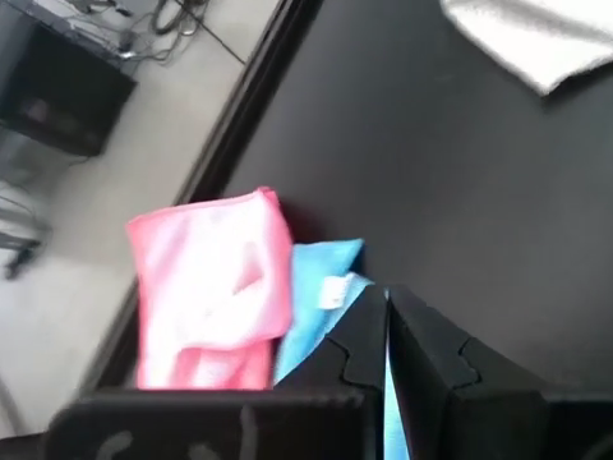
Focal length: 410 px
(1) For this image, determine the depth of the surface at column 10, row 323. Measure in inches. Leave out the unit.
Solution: 90.4
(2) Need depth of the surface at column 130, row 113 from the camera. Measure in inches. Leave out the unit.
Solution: 88.1
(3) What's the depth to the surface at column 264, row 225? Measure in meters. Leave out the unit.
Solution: 0.300
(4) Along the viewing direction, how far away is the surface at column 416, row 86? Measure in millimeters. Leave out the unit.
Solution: 313
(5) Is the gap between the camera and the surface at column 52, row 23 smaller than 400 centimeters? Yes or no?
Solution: yes
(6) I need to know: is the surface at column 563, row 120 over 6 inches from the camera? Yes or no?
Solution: yes
